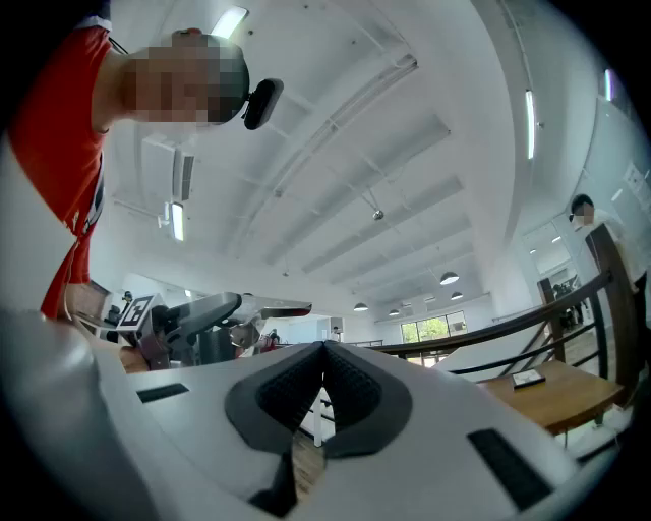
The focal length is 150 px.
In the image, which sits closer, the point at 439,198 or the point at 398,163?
the point at 398,163

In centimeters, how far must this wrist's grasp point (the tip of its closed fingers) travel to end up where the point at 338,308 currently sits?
645.4

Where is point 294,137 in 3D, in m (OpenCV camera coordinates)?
(-0.443, -1.740, 1.791)

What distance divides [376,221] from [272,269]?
145.88 inches

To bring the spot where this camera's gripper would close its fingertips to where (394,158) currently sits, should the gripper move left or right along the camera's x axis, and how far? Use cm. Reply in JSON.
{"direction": "right", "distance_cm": 118.8}

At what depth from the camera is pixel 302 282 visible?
5729 mm

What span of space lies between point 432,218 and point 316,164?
10.588 feet

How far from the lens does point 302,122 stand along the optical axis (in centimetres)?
163.0

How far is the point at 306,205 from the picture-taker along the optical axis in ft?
9.911

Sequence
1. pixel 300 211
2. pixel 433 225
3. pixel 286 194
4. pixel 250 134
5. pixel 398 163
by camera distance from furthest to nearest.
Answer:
pixel 433 225
pixel 300 211
pixel 286 194
pixel 398 163
pixel 250 134

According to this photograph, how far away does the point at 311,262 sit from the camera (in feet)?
17.906

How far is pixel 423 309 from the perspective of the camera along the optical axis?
19.920 ft

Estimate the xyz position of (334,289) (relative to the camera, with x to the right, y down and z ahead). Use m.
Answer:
(0.340, 1.165, 6.432)

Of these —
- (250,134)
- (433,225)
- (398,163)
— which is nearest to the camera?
(250,134)

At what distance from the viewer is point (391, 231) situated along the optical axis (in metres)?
3.976

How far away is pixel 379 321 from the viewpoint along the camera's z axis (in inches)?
272.22

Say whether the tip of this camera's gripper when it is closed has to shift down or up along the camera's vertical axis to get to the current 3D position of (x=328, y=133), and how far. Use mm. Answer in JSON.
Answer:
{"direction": "up", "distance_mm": 1837}

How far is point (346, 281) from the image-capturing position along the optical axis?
20.371 ft

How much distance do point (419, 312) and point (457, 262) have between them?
2742 millimetres

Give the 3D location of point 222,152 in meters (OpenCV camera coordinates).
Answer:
(-1.564, -1.658, 1.764)

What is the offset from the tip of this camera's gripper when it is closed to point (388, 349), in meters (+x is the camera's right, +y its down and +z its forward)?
(0.469, 0.601, 0.908)

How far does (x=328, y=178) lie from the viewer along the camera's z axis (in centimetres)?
258.7

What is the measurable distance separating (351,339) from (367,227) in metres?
4.848

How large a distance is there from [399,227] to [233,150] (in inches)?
157.50

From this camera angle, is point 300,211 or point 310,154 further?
point 300,211

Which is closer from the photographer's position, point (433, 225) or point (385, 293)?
point (433, 225)

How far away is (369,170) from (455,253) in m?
4.727
